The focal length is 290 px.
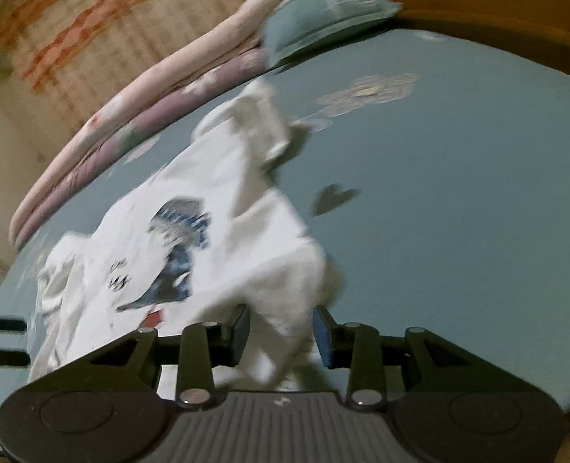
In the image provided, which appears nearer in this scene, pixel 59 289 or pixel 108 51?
pixel 59 289

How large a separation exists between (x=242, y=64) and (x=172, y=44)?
166.0cm

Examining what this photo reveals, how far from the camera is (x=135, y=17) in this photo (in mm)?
1618

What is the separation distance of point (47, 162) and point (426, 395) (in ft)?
10.506

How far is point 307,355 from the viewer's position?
5.21 inches

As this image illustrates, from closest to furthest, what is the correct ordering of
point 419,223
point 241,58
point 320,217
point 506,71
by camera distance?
point 419,223, point 320,217, point 506,71, point 241,58

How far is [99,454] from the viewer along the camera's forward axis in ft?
0.106

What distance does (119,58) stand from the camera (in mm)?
1803

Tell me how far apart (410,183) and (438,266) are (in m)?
0.080

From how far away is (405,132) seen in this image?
0.855ft

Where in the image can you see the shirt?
(253, 249)

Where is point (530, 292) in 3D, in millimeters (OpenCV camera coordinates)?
(131, 30, 111)

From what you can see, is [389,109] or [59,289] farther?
[59,289]

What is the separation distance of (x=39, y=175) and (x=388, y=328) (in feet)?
9.753

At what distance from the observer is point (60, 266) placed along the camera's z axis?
0.372m

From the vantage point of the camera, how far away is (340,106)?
368mm

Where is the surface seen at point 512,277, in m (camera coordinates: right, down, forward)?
(0.125, 0.024, 0.122)

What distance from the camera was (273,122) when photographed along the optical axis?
0.293 meters
